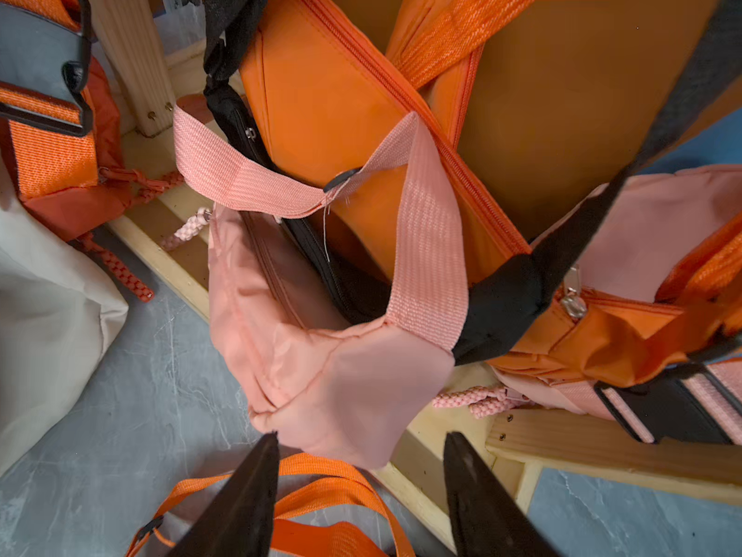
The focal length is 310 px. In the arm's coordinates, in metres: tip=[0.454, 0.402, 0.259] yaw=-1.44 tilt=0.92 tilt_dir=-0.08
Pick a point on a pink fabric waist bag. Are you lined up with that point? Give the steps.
Pink fabric waist bag: at (336, 376)
Where the gripper would land if lowered straight down: (336, 442)
Offset right in the picture ≈ -0.004 m
Offset up in the picture ≈ 0.023 m
Picture right, in the arm's axes = (cos(yaw), sin(yaw)) = (cos(-1.44), sin(-1.44)) = (0.130, -0.991)
Picture up, in the arm's axes = (-sin(yaw), cos(yaw)) = (0.991, 0.130)
Move = offset right · picture right + offset up · picture up = -0.004 · (0.130, -0.991) + 0.023 · (0.991, 0.130) = (0.022, 0.007) m
Target = tip + move = (0.454, 0.402) + (0.022, 0.007) = (0.476, 0.409) m
Distance to move = √(0.022² + 0.007²) = 0.023 m
Lined up (within 0.02 m)? 0.023 ≥ 0.02, so no
